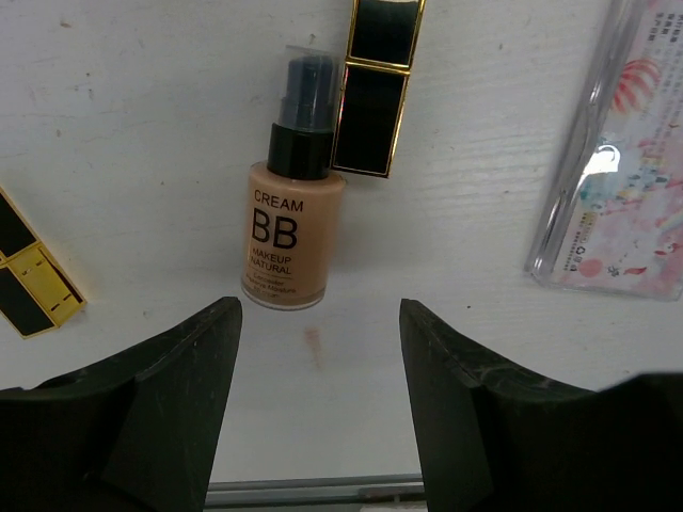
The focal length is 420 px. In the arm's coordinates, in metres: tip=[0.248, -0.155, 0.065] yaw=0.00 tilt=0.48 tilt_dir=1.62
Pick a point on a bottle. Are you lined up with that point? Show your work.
Bottle: at (295, 191)
Spot straight below the gripper: (321, 282)
Gap right in the image: about -0.008 m
Gap up in the image: about 0.039 m
Image right, in the arm's axes = (cos(yaw), sin(yaw)) = (cos(0.00), sin(0.00)) = (1.000, 0.000)
Image up, in the arm's axes = (-sin(yaw), cos(yaw)) = (0.000, 1.000)
Move = gap right * image right + gap up * image up = -0.008 * (1.000, 0.000) + 0.039 * (0.000, 1.000) = (-0.008, 0.039) m
Target = tip + move = (0.248, -0.155) + (-0.008, 0.039) = (0.240, -0.116) m
Distance to move = sqrt((-0.008)^2 + 0.039^2) = 0.040 m
Lined up (within 0.02 m)? 0.040 >= 0.02, so no
